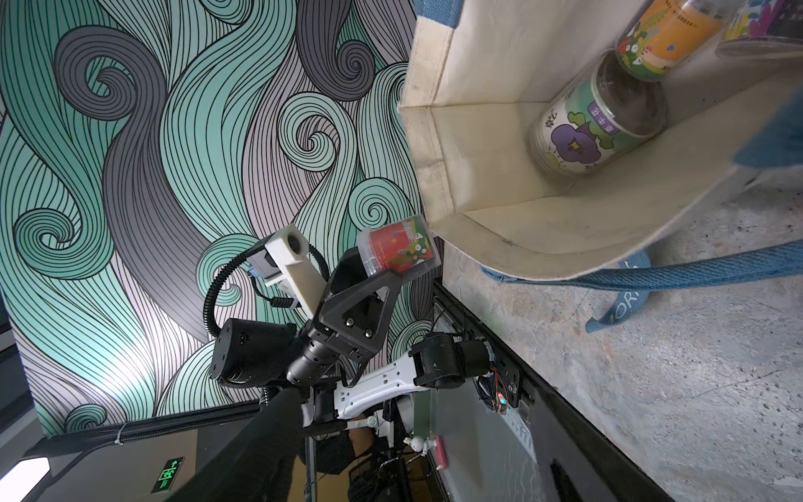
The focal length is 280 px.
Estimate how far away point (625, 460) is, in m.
0.062
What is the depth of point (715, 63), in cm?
21.4
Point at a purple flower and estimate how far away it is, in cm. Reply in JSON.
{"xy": [594, 126], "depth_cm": 25.3}
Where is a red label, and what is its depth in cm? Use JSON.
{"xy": [398, 247], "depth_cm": 27.4}
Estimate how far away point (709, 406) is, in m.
0.234
